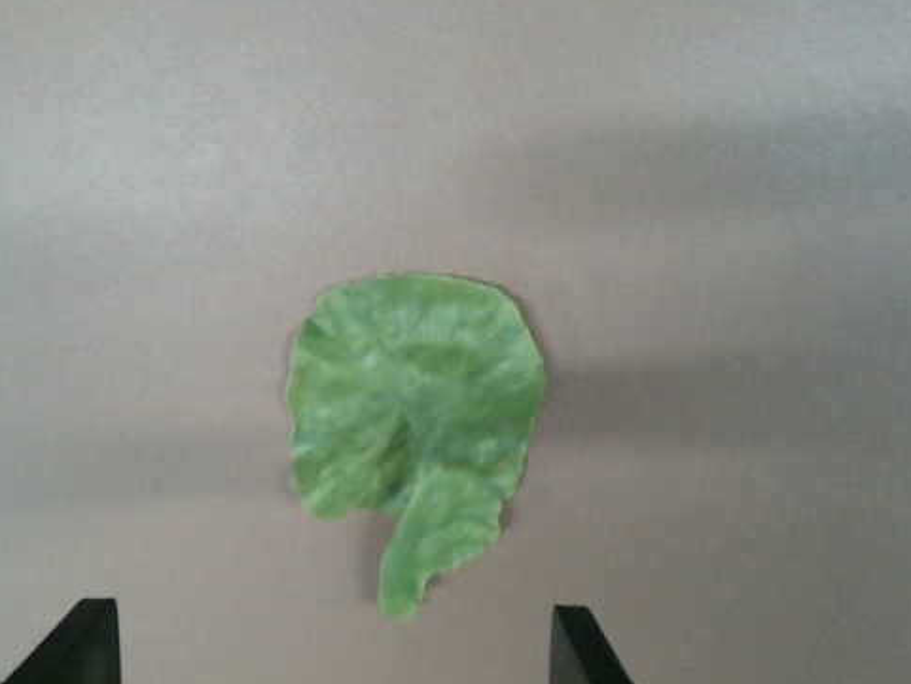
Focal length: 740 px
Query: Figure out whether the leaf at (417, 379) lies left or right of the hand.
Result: right
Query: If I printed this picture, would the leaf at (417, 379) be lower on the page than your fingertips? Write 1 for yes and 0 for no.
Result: 0
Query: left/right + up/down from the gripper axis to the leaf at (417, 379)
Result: right 2.4 cm, up 4.5 cm
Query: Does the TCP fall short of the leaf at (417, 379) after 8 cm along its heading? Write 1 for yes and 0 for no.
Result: 1
